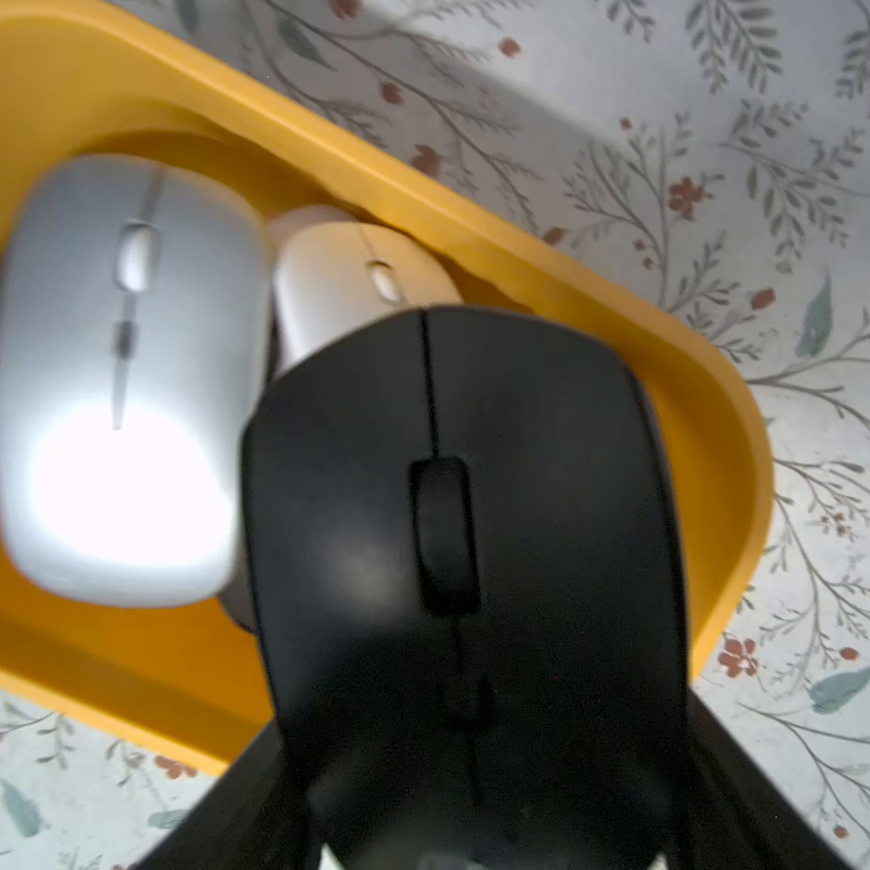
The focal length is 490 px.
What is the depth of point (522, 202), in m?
0.182
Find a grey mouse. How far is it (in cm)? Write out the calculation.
Pixel: (131, 306)
Edge pixels: (98, 603), (151, 162)
Size in the image = √((151 − 98)² + (603 − 162)²) = 444 px
Actual size ≈ 10.3 cm
Distance from the camera = focal length × actual size / size in the image = 490 × 10.3 / 444 = 11.4 cm
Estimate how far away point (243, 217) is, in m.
0.128
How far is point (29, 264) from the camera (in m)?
0.110
